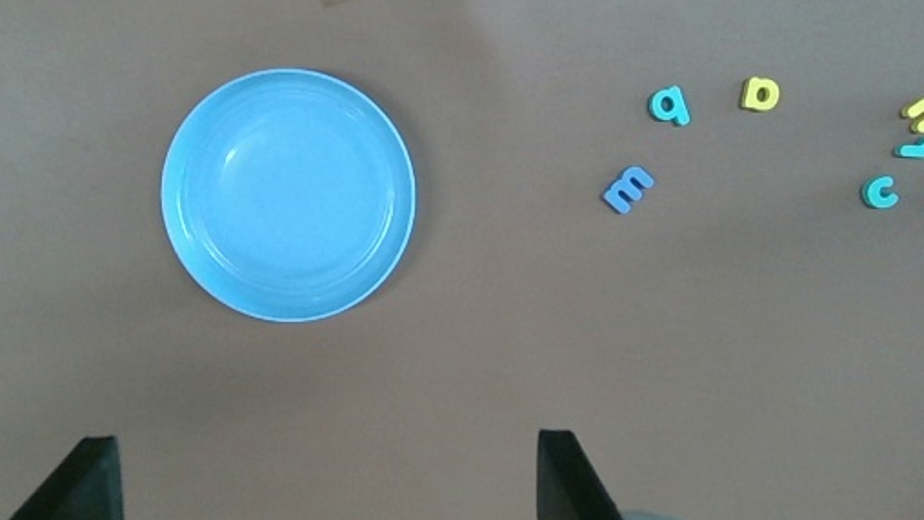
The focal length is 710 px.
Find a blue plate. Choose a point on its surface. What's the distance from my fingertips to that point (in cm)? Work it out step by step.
Where the fingertips would meet: pixel (332, 447), depth ~ 16.4 cm
Blue plate: pixel (288, 177), depth ~ 56.4 cm
Forward = object depth - fingertip depth = 56.4 - 16.4 = 40.0 cm
Right of the fingertips ~ -6.0 cm
Down from the fingertips ~ -6.5 cm
Total distance = sqrt(forward**2 + right**2 + down**2) = sqrt(40.0**2 + (-6.0)**2 + (-6.5)**2) = 41.0 cm
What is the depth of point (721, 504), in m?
0.589
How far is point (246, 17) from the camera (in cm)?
55.6
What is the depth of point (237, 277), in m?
0.568
